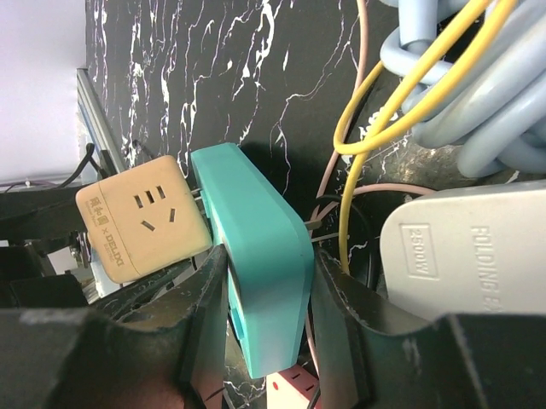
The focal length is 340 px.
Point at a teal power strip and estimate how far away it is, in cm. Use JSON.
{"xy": [264, 236], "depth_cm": 12.5}
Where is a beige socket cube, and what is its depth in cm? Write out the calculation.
Pixel: (145, 223)
Opposite edges: (91, 241), (193, 198)
Apparent size = √((193 - 91)² + (241 - 198)²) = 111 px
Actual size ≈ 5.7 cm
Distance from the camera = focal length · actual size / apparent size = 340 · 5.7 / 111 = 17.5 cm
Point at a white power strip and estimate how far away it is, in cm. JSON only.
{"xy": [463, 250], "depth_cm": 7.7}
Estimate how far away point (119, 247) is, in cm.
17.4
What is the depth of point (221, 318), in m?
0.106
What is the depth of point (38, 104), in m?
0.651
